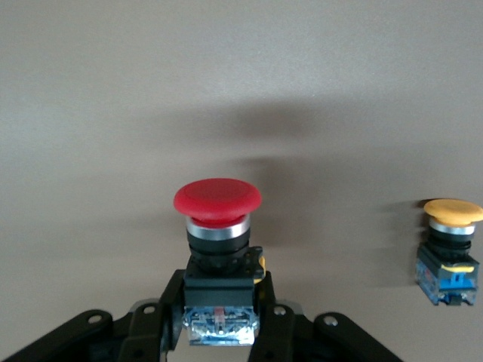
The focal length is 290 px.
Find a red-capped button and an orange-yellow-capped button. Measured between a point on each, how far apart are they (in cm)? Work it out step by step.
Red-capped button: at (216, 203), depth ≈ 12.4 cm
Orange-yellow-capped button: at (453, 213), depth ≈ 21.7 cm
Difference in the image plane ≈ 16.9 cm
Depth difference = 21.7 - 12.4 = 9.3 cm
Distance = sqrt(difference in the image plane^2 + depth difference^2) = sqrt(16.9^2 + 9.3^2) = 19.3 cm
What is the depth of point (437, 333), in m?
0.277
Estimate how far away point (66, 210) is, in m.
0.280
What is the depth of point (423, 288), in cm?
25.0
